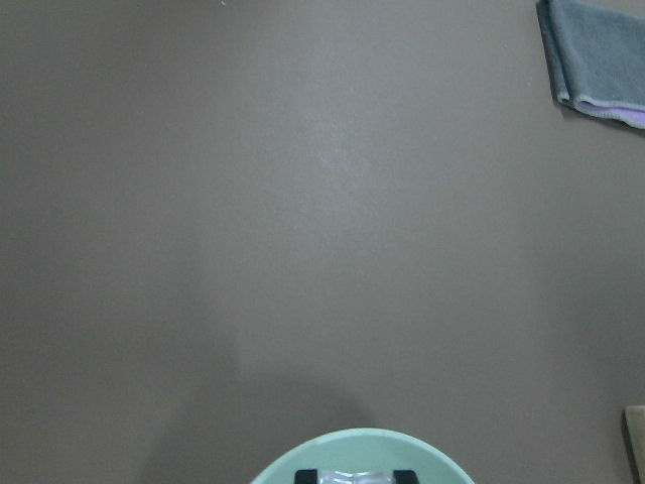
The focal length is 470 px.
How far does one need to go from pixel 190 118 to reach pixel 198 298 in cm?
11.4

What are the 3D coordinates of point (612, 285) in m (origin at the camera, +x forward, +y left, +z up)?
(0.344, -0.213, -0.030)

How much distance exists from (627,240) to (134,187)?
358mm

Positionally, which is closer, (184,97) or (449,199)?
(184,97)

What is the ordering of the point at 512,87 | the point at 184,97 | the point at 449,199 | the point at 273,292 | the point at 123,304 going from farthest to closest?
1. the point at 512,87
2. the point at 449,199
3. the point at 184,97
4. the point at 273,292
5. the point at 123,304

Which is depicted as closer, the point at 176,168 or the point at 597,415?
the point at 176,168

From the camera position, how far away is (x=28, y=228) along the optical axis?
9.58 inches

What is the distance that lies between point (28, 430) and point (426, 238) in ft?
0.80

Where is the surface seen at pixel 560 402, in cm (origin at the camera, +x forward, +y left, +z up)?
(30.0, -15.2, -10.1)

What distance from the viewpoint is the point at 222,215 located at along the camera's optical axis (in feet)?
0.90

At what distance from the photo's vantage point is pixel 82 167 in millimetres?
261

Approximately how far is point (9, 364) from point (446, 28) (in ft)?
1.24

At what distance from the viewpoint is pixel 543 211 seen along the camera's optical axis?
0.35 metres

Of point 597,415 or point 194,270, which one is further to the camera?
point 597,415

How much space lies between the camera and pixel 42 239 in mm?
244

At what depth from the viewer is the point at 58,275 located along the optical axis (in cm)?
24.0

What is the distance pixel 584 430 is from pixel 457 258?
13.4cm

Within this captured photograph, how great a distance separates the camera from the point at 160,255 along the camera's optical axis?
10.15 inches

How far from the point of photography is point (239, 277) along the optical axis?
0.874ft

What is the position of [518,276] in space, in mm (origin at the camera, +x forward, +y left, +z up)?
(322, -134, -22)

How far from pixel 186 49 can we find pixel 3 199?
144 millimetres

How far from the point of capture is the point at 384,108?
336mm

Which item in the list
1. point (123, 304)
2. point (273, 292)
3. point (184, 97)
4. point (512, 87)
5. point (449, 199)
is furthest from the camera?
point (512, 87)
